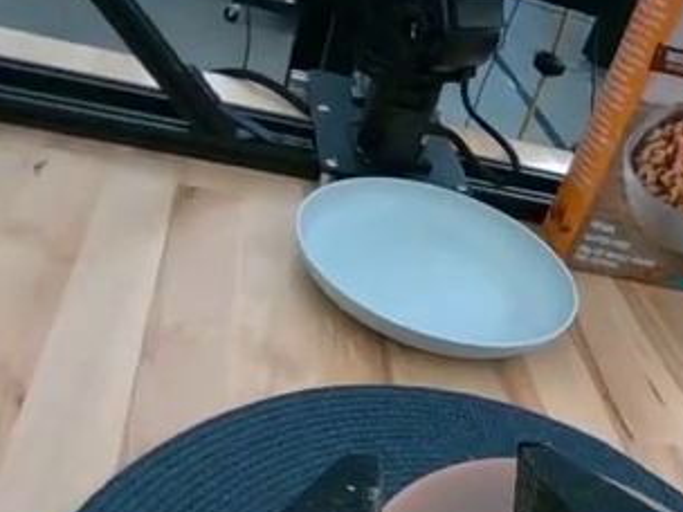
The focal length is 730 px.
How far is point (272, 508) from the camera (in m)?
0.319
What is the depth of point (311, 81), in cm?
67.8
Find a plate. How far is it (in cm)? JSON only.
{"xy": [441, 272], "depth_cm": 51.7}
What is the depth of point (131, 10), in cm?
48.5
